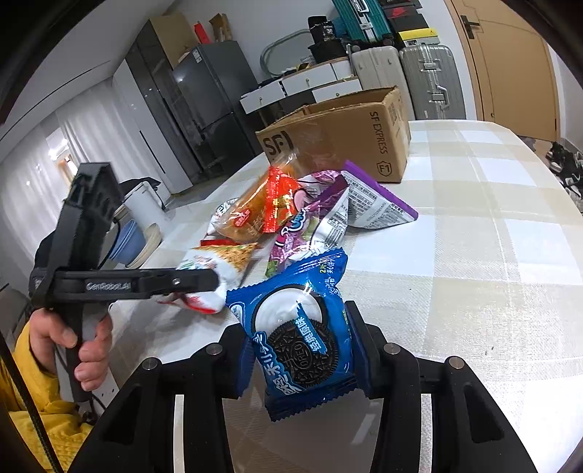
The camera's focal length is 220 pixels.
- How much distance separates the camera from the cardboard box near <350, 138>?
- roughly 23cm
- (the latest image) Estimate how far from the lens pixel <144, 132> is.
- roughly 225cm
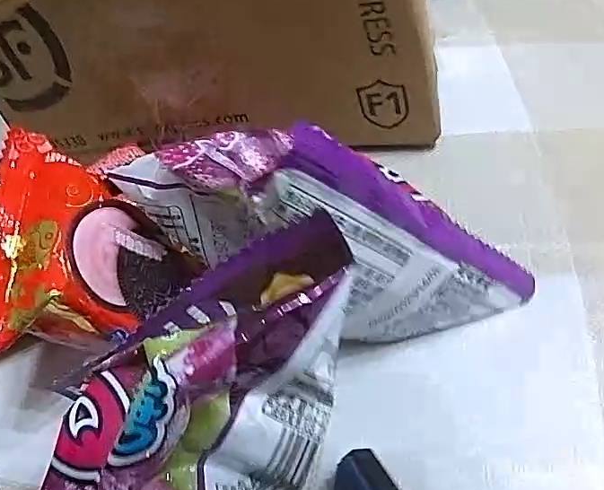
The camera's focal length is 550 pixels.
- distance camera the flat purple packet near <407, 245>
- roughly 12cm
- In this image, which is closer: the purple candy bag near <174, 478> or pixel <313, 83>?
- the purple candy bag near <174, 478>
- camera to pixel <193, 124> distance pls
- roughly 22cm
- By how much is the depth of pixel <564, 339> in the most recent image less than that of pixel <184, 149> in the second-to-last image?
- 214cm
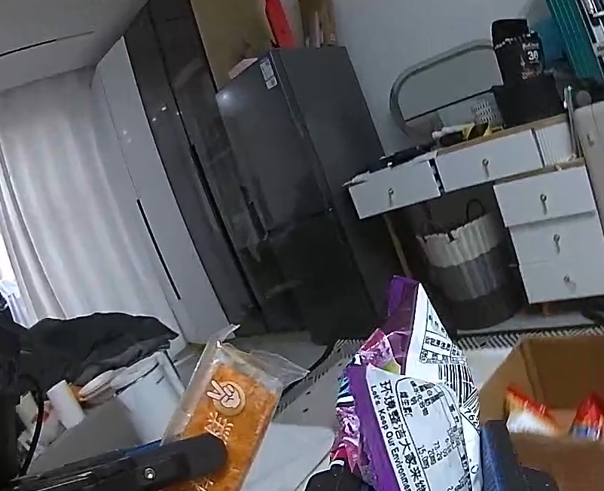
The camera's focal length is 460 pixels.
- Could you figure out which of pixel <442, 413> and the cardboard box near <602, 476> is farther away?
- the cardboard box near <602, 476>
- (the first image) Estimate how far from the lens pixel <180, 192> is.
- roughly 296cm
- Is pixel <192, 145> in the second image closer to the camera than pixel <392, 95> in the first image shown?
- yes
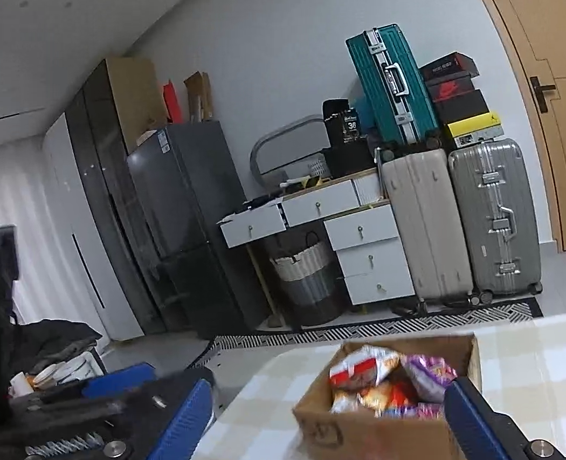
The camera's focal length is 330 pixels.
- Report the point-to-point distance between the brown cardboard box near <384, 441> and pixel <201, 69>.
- roughly 267cm
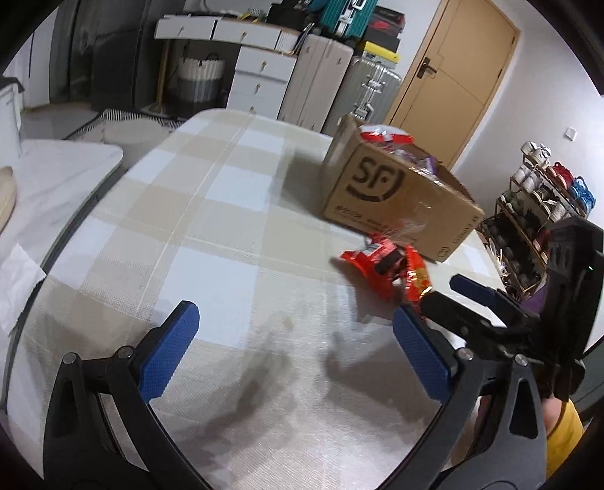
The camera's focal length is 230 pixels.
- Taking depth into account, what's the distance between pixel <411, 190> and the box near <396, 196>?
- roughly 2cm
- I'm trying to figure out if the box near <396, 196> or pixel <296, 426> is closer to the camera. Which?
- pixel <296, 426>
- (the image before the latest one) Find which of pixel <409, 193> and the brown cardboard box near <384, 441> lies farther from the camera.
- pixel <409, 193>
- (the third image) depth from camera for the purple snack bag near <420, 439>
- roughly 9cm
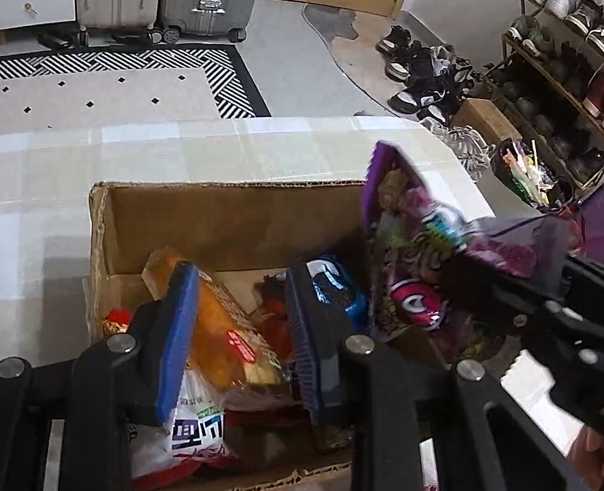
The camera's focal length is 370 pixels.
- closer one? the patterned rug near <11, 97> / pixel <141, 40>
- the patterned rug near <11, 97>
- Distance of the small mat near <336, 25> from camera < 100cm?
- no
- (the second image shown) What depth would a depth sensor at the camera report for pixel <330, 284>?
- roughly 10cm
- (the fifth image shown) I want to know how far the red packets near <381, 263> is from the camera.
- roughly 21cm
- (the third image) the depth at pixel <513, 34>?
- roughly 141cm
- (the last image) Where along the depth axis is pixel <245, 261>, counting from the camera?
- roughly 25cm
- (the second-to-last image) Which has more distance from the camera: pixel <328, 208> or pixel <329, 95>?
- pixel <329, 95>
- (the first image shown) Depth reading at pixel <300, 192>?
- roughly 21cm
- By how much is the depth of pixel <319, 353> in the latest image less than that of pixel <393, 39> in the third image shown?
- 208cm
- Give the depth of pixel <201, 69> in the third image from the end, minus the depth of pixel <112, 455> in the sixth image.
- 230cm
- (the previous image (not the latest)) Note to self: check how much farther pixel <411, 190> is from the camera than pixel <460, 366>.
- roughly 17cm
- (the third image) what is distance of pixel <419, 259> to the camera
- roughly 207cm
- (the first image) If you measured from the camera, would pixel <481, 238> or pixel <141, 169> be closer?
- pixel <481, 238>
